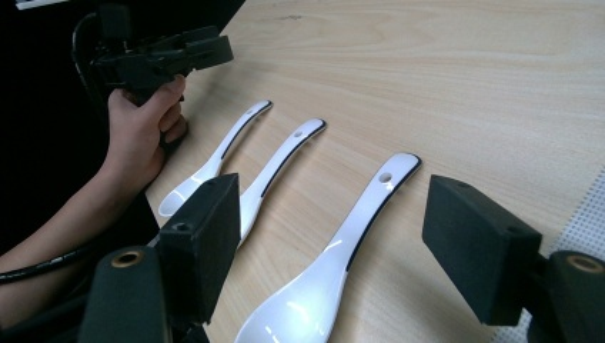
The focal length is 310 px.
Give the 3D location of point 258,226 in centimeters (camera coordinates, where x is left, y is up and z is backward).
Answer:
(2.9, -3.7, -21.0)

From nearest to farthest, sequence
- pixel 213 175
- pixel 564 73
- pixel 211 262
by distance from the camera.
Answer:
pixel 211 262 < pixel 564 73 < pixel 213 175

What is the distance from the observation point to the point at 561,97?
0.13 m

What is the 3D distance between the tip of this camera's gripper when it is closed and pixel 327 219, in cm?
6.9

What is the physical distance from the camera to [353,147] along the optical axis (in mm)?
194

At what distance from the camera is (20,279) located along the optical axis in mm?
301

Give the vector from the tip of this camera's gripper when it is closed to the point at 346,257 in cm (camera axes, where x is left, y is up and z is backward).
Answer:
(-1.2, -3.4, -3.3)

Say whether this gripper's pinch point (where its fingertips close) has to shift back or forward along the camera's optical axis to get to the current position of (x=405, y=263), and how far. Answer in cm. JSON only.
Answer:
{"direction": "forward", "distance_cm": 2.7}

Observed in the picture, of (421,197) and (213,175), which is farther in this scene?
(213,175)

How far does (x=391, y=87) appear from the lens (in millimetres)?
200

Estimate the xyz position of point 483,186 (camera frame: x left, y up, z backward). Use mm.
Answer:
(-80, -7, -136)

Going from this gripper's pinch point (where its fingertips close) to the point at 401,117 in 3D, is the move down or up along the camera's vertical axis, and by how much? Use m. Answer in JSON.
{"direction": "up", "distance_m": 0.038}

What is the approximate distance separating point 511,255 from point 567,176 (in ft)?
0.27

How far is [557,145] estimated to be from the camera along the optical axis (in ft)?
0.41

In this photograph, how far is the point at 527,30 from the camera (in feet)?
0.53

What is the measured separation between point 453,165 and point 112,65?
0.972 feet

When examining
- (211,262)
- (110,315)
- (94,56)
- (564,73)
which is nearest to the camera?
(110,315)

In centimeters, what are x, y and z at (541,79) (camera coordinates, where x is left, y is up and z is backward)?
(-11.2, 4.3, -14.3)

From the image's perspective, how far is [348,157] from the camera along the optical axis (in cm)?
19.2

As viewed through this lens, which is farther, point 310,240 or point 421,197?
point 310,240

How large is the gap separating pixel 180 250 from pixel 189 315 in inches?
0.63

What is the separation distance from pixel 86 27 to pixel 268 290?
11.33 inches

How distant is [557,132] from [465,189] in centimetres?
7.8

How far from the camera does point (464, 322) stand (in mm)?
116

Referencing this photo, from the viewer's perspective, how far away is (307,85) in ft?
0.86

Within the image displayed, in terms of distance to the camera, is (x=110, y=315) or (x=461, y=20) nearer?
(x=110, y=315)

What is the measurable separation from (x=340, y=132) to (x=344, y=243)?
8.5cm
